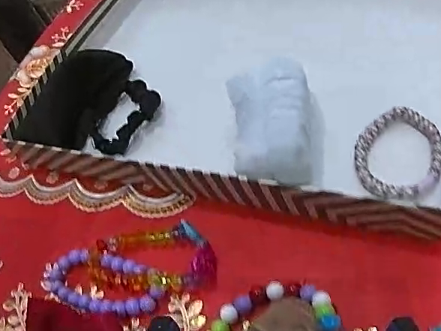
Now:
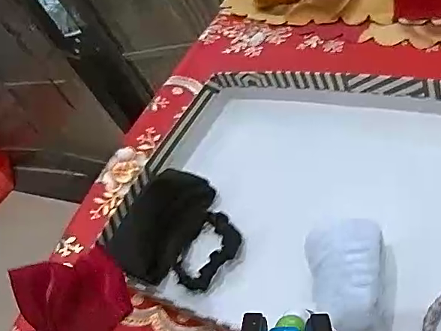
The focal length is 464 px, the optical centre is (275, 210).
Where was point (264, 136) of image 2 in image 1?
[180, 18]
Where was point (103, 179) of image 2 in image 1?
[17, 77]
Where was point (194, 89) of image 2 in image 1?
out of view
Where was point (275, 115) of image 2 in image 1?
[191, 1]
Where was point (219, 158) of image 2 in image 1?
[135, 42]
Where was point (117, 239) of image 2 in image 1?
[30, 117]
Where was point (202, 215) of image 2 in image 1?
[118, 90]
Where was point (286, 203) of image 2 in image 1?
[204, 68]
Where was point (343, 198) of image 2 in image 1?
[262, 57]
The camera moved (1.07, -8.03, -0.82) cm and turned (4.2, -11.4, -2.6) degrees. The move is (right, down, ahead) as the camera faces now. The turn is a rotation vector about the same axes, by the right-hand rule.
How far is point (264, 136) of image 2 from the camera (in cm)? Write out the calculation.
Match in image 1: (180, 18)
Lens distortion: too large to triangulate
Depth ≈ 42.1 cm
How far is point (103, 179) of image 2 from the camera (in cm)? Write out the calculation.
Match in image 1: (17, 77)
Lens distortion: too large to triangulate
Depth ≈ 46.1 cm
